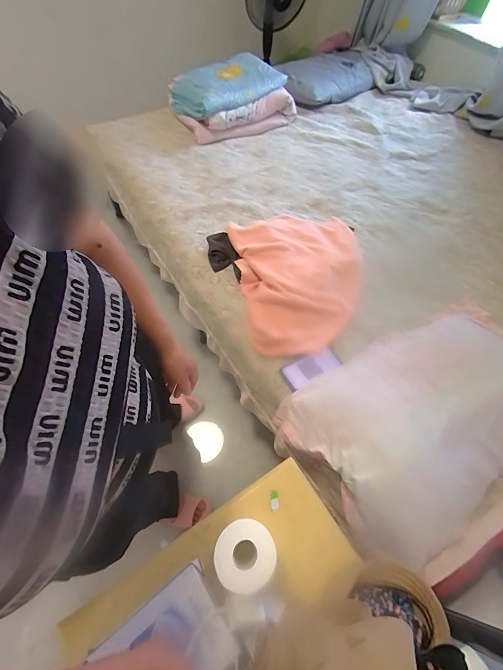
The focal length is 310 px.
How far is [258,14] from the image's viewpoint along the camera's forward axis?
64.59 inches

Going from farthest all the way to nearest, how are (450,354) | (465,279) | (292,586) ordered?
(465,279) > (450,354) > (292,586)

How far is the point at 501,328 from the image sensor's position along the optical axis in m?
0.882

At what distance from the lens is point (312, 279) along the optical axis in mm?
926

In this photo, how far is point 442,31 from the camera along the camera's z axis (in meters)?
1.504

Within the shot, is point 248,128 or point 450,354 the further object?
point 248,128

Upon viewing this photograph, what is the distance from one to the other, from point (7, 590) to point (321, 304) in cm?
82.8

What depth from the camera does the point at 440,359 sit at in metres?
0.761

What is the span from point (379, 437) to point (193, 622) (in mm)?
455

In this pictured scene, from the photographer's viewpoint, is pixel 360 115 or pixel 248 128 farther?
pixel 360 115

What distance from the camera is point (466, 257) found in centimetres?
103.8

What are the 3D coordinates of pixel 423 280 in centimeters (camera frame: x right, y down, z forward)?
(56.1, -17.6, 101.1)

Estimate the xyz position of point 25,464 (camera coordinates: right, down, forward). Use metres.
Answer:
(-0.142, 0.081, 0.197)

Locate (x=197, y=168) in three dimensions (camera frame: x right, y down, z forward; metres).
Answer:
(-0.217, -0.674, 1.267)

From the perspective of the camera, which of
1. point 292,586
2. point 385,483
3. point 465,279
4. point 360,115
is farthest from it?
point 360,115

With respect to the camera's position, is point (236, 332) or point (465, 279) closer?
point (236, 332)

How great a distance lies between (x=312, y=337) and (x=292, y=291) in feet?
0.487

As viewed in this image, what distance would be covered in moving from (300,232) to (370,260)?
256 millimetres

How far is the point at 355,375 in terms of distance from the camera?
77.3cm

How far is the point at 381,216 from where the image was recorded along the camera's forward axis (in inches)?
45.44

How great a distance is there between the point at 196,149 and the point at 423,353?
123.3 cm

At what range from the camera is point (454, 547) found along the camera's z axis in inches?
23.38

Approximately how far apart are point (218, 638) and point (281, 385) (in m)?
0.489
